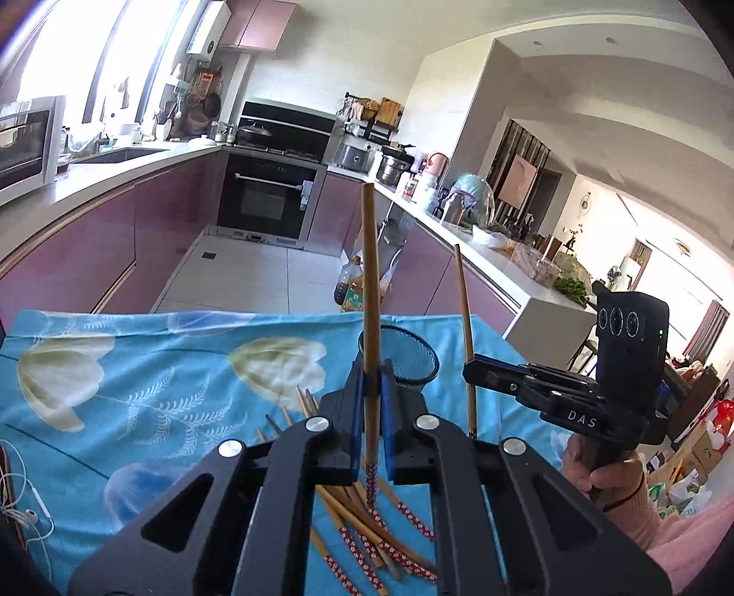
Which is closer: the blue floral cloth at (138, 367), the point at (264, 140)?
The blue floral cloth at (138, 367)

